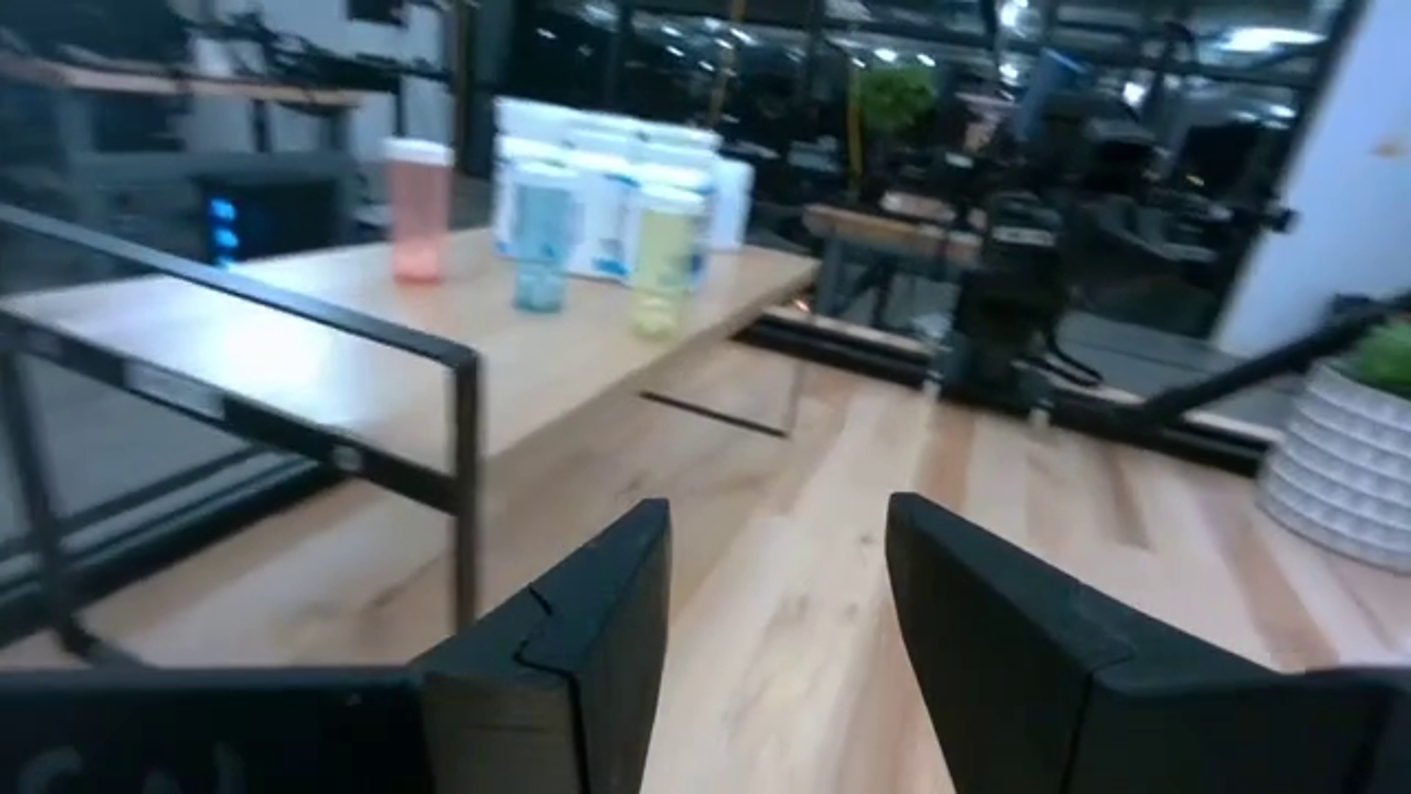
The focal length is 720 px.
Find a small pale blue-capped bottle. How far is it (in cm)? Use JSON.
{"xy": [545, 184], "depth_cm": 30.1}
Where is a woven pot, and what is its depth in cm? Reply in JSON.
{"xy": [1334, 477], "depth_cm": 54.2}
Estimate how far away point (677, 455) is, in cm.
54.0
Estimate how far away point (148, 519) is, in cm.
34.9
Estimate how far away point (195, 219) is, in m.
3.20
